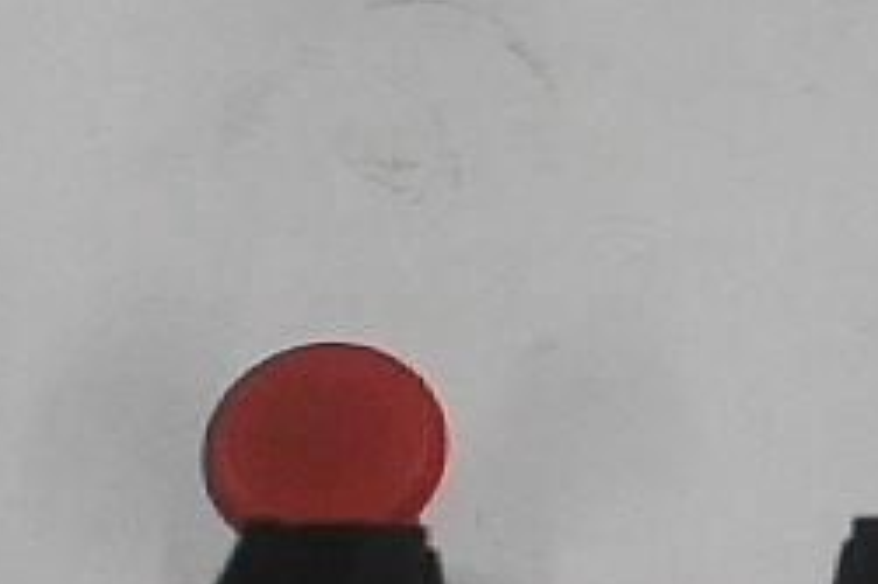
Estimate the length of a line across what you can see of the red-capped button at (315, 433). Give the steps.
Physical span ≈ 3.7 cm
Endpoints: (208, 433), (445, 433)
Span in pixels = 445 - 208 = 237 px
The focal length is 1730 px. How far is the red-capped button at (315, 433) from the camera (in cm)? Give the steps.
Distance = focal length · physical span / span in pixels = 1730 · 3.7 / 237 = 27.0 cm
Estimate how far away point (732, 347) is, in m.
0.388
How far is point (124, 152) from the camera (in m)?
0.408
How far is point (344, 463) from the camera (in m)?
0.271
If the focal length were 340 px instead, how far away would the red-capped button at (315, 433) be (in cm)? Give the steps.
Distance = focal length · physical span / span in pixels = 340 · 3.7 / 237 = 5.3 cm
